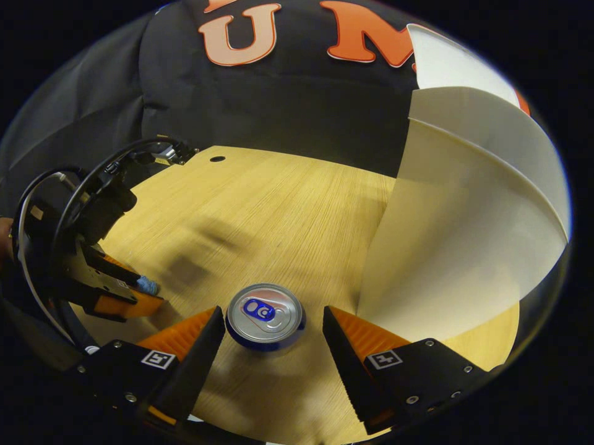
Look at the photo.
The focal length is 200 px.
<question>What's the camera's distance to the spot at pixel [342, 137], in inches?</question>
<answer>~20.9 in</answer>
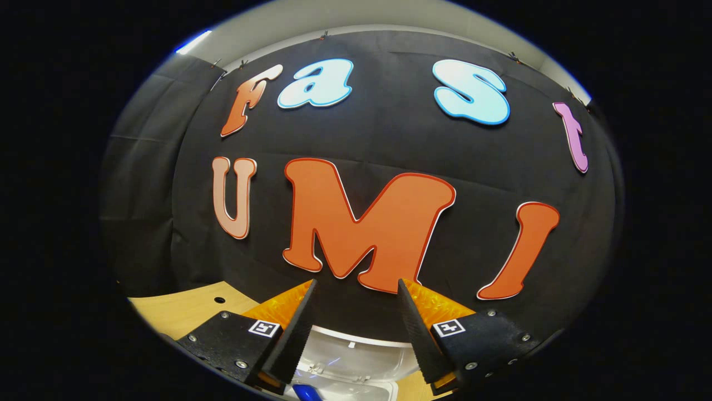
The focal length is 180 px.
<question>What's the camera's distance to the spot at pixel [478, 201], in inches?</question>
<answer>~10.7 in</answer>
